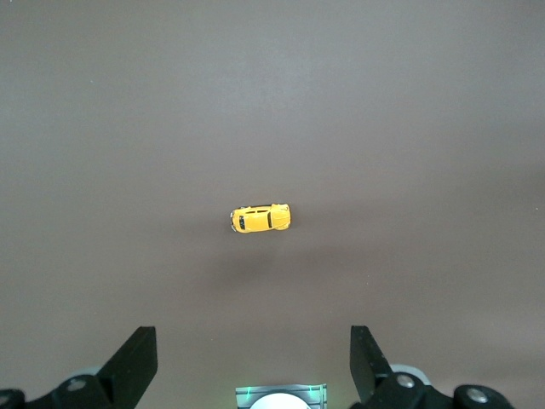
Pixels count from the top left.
How far off are the gripper fingertips from the yellow beetle car at (264, 217), in millimeters?
424 mm

